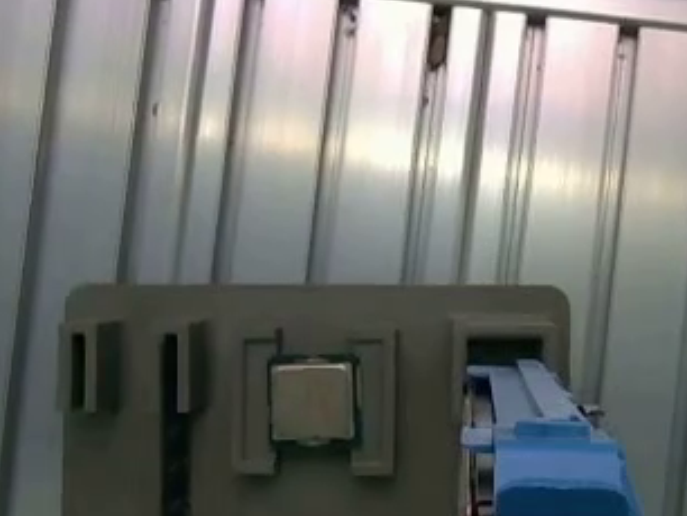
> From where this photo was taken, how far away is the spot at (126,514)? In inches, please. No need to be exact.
15 in
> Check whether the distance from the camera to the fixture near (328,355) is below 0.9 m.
yes
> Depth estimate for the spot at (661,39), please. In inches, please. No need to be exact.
14 in
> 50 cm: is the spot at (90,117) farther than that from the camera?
no
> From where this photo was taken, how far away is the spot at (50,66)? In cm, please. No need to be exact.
40 cm
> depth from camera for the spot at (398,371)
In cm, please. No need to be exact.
37 cm
